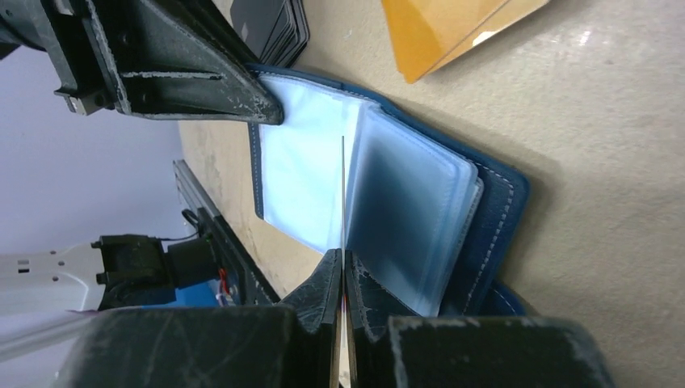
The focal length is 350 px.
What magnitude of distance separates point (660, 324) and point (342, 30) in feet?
0.530

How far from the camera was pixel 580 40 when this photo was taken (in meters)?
0.088

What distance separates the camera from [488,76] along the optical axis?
111 millimetres

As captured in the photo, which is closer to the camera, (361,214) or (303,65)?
(361,214)

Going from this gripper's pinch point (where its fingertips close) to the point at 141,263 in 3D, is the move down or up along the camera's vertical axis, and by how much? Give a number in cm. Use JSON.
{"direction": "down", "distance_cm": 5.2}

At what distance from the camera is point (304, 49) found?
0.661 ft

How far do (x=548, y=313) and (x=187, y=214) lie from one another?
520 millimetres

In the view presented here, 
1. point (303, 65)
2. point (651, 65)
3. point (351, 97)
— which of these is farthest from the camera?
point (303, 65)

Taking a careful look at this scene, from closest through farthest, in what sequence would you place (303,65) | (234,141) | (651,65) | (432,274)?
(651,65), (432,274), (303,65), (234,141)

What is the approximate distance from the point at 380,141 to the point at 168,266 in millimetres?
399

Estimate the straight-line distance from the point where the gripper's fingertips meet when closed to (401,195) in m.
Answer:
0.036

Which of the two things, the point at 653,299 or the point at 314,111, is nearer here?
the point at 653,299

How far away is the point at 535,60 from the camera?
0.322 ft

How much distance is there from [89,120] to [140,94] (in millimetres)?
523

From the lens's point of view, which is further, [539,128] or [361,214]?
[361,214]

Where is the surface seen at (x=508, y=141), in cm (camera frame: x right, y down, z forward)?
(5.0, -1.8, 11.0)

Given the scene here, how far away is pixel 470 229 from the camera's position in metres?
0.120

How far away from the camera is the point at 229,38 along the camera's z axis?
0.178 meters

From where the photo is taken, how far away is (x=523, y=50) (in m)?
0.100

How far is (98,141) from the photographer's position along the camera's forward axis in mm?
607

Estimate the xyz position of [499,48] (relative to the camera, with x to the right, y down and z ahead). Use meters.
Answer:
(0.046, -0.046, 0.106)

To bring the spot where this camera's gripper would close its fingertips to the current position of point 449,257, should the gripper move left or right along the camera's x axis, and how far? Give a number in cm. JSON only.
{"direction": "right", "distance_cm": 3.8}

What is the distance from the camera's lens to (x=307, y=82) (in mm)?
169

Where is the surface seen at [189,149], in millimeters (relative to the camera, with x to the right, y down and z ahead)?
(-266, -82, 581)

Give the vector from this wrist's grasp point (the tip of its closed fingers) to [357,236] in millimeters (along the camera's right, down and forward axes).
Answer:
(6, -7, 27)

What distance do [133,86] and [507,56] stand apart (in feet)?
0.587

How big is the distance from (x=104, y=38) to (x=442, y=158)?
163 mm
